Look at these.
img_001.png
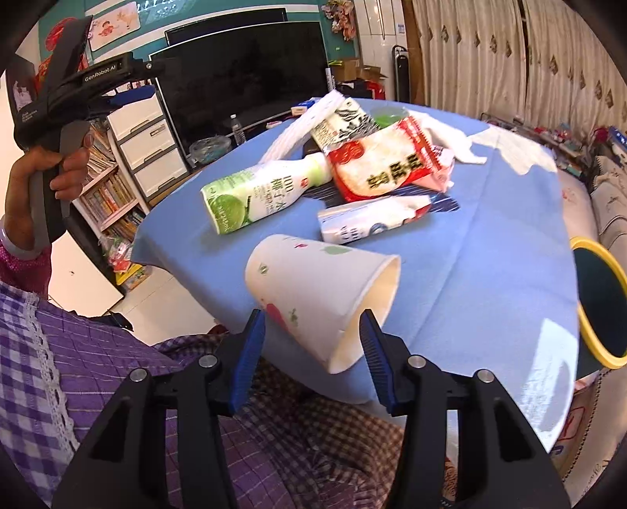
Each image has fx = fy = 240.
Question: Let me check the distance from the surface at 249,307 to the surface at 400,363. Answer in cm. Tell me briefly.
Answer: 14.8 centimetres or so.

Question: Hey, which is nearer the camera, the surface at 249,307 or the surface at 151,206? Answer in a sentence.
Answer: The nearer one is the surface at 249,307.

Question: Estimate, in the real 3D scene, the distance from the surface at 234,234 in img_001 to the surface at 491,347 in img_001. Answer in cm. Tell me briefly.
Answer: 27.7 centimetres or so.

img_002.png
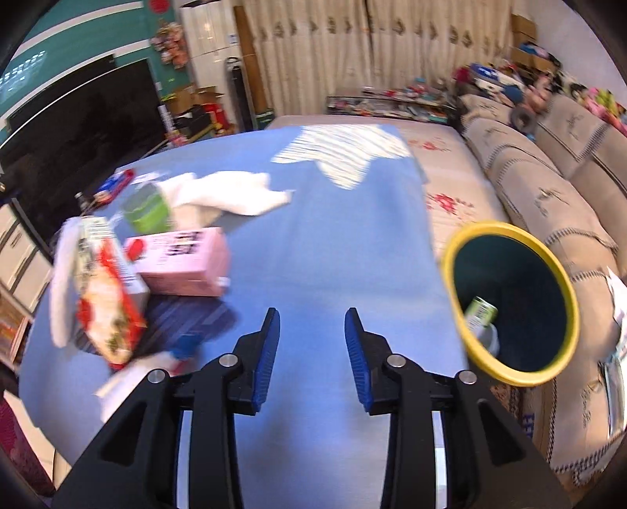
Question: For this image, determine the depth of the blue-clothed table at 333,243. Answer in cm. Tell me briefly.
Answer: Roughly 22.4 centimetres from the viewpoint.

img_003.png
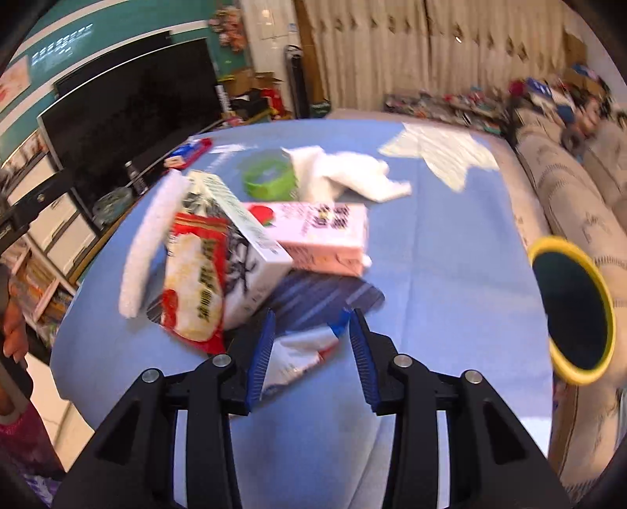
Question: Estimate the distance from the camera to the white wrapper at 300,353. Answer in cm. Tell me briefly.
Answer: 14.7 centimetres from the camera.

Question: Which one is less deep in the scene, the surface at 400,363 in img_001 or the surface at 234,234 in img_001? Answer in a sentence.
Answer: The surface at 400,363 in img_001 is nearer.

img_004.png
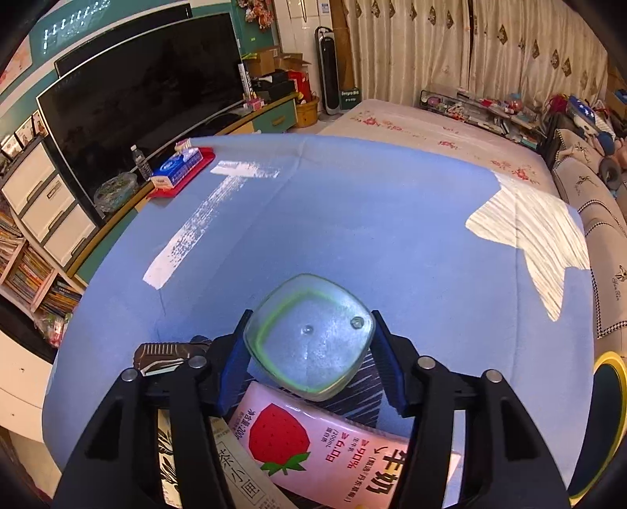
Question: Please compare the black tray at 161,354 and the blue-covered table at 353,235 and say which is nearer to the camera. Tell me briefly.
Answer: Closer: the black tray

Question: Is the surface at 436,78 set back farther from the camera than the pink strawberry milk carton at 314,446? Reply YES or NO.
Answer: YES

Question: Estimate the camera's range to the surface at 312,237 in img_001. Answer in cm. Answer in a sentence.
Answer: I'd estimate 24.0 centimetres.

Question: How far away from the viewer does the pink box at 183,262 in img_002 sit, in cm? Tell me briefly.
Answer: 17.4 centimetres, roughly.

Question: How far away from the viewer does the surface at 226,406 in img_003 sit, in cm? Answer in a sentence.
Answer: It's roughly 6.0 centimetres from the lens.

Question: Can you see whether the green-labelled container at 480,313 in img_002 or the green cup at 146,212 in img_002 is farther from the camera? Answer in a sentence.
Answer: The green-labelled container is further away.

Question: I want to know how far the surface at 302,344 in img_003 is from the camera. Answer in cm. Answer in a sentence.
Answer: That's 14.8 centimetres.

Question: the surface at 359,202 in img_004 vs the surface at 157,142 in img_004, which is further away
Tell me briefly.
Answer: The surface at 157,142 in img_004, by depth.

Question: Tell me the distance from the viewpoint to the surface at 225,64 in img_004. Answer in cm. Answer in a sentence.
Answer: I'd say 131.7 centimetres.

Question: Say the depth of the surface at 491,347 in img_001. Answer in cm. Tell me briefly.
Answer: About 13.4 centimetres.

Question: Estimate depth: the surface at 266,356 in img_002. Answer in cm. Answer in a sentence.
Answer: The depth is 8.8 centimetres.

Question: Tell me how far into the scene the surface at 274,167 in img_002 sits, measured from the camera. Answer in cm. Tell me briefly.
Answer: Close to 33.1 centimetres.

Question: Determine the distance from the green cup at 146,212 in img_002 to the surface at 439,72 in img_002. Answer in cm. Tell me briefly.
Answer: Around 288.0 centimetres, point to point.

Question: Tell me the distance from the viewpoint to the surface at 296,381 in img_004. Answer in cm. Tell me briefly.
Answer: Somewhere near 8.8 centimetres.

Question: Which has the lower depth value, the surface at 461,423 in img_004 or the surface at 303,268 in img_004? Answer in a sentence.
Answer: That's the surface at 461,423 in img_004.

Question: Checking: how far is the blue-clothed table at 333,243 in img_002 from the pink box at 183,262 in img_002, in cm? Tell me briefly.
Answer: Straight line: 13.3 centimetres.

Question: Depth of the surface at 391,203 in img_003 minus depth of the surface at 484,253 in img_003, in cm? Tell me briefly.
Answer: 6.2 centimetres more distance.

